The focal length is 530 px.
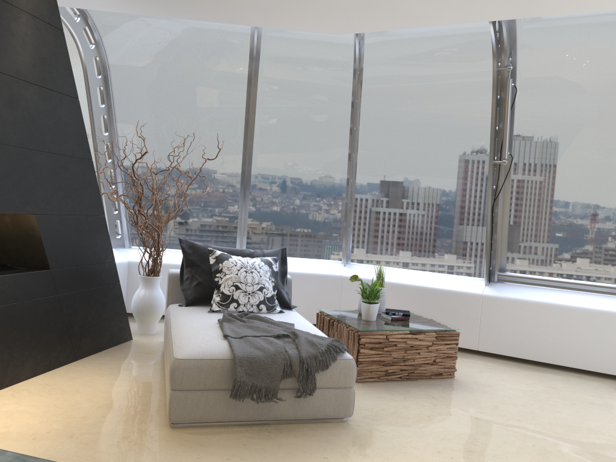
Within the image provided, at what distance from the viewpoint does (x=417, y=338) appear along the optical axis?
439 centimetres

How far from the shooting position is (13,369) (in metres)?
3.60

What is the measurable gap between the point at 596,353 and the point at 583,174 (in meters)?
1.69

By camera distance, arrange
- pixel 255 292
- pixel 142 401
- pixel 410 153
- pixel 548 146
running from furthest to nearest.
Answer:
1. pixel 410 153
2. pixel 548 146
3. pixel 255 292
4. pixel 142 401

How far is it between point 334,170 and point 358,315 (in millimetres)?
2039

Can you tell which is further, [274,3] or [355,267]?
[355,267]

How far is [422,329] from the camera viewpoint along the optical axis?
4412mm

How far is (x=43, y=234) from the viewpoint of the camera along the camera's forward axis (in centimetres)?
376

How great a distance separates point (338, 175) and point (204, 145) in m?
1.57

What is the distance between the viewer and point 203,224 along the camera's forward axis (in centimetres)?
634

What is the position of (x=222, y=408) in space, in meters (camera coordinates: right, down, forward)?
(-0.50, 1.05, 3.16)

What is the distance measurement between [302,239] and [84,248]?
2.84 metres

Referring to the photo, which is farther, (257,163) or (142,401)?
(257,163)

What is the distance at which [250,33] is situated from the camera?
5.45 metres

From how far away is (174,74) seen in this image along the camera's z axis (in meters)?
5.76

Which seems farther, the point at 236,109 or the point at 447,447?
the point at 236,109

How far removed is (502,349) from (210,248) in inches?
119

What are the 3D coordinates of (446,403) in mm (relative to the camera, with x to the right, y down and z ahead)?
(1014, 1264, 3900)

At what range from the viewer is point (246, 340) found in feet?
11.2

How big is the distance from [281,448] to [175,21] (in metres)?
4.26

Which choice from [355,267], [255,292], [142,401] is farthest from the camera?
[355,267]

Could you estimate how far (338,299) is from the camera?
6.08m

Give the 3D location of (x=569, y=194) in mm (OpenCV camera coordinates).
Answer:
(2576, -358, 5246)
